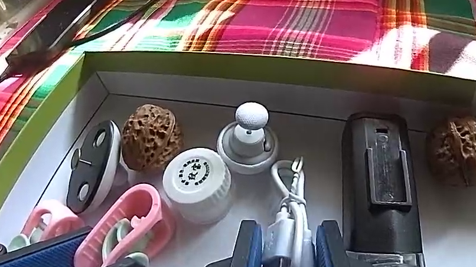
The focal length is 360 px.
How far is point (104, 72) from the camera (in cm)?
19.1
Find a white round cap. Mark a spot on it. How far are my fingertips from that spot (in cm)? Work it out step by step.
Where the fingertips would meet: at (287, 241), depth ≈ 12.9 cm
White round cap: at (196, 178), depth ≈ 13.7 cm
Forward = object depth − fingertip depth = 13.7 − 12.9 = 0.8 cm
Right of the fingertips ≈ -3.5 cm
Down from the fingertips ≈ -2.2 cm
Straight-line distance = √(forward² + right² + down²) = √(0.8² + (-3.5)² + (-2.2)²) = 4.2 cm
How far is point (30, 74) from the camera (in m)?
0.25
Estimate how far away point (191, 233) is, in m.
0.14
